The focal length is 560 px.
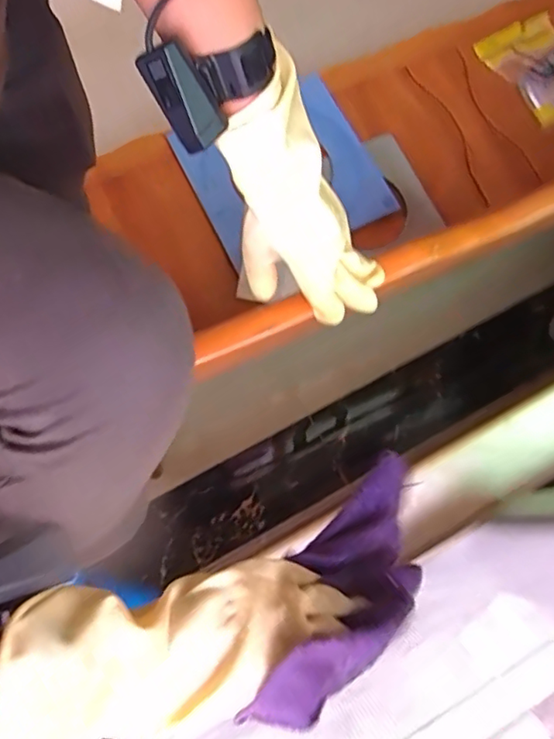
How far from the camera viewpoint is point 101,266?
31.1cm

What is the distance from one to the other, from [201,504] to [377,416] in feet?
1.993

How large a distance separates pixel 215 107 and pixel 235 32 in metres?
0.049

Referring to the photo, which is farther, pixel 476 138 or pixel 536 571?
pixel 476 138

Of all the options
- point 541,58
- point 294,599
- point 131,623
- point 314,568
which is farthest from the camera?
point 541,58

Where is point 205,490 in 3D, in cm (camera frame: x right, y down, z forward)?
(-18.4, 30.1, 146.8)

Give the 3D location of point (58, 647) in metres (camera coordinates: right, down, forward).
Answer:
(-0.113, 0.140, 0.300)

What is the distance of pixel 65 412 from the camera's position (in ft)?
0.971

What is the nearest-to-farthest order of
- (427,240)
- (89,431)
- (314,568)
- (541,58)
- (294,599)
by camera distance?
1. (89,431)
2. (294,599)
3. (314,568)
4. (427,240)
5. (541,58)

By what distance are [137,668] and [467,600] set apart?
405mm

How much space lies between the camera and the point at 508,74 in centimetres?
129.8

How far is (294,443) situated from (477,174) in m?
1.166

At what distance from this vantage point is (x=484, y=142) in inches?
51.49

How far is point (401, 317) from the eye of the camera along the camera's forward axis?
1.724 m

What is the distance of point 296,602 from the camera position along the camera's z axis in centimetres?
39.1

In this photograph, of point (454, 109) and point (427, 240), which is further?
point (454, 109)

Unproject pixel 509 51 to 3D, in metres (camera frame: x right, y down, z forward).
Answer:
(0.552, -0.759, 1.301)

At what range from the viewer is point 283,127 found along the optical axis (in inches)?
15.64

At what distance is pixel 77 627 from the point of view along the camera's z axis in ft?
1.047

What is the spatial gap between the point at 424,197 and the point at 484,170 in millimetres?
159

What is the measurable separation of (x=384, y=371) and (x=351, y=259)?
1.281 meters

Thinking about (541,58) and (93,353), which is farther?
(541,58)

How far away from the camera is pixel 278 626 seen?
0.380 meters
